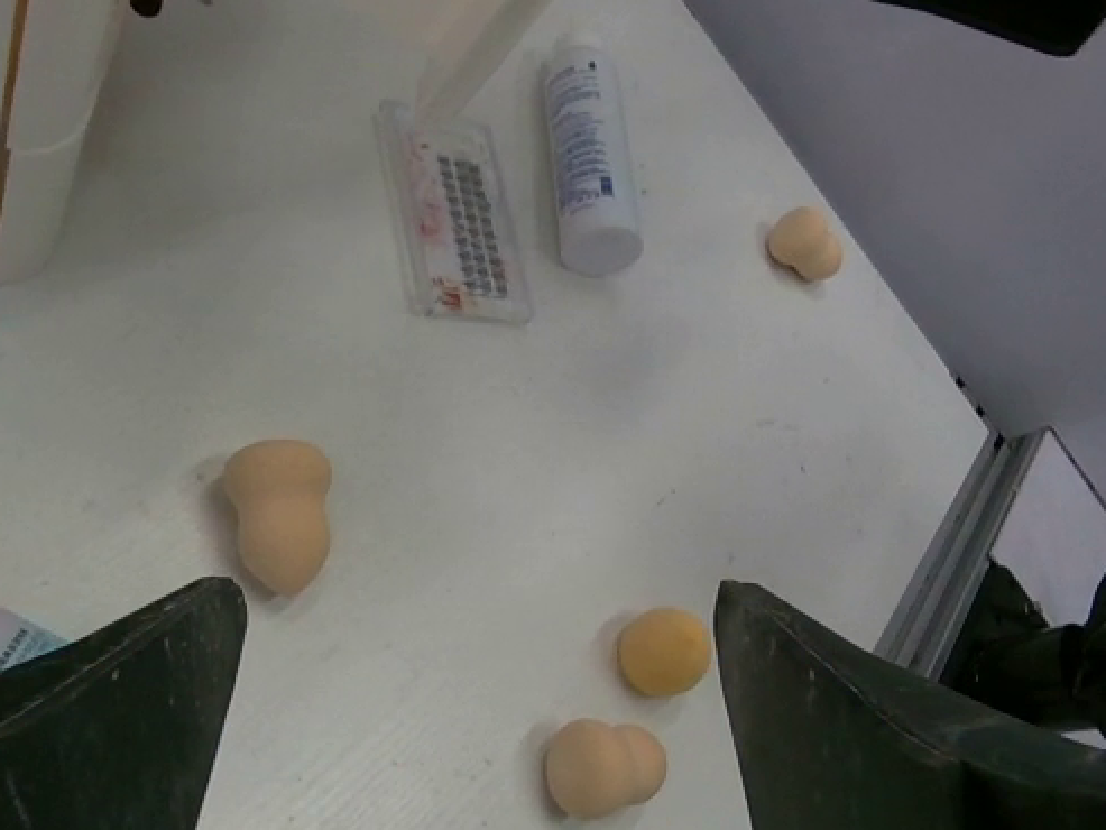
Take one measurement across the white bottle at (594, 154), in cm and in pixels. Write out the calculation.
True size ≈ 4.0 cm
Edge pixels: (555, 159), (629, 151)
Size in pixels = √((629 − 555)² + (159 − 151)²) = 74 px
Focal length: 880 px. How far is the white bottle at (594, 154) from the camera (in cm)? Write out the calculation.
Distance from the camera = focal length × true size ÷ size in pixels = 880 × 4.0 ÷ 74 = 47.6 cm
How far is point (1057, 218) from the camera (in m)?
0.649
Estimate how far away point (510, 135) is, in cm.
49.4
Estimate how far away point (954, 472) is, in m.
0.639
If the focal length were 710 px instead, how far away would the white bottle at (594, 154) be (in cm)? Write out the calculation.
Distance from the camera = focal length × true size ÷ size in pixels = 710 × 4.0 ÷ 74 = 38.4 cm
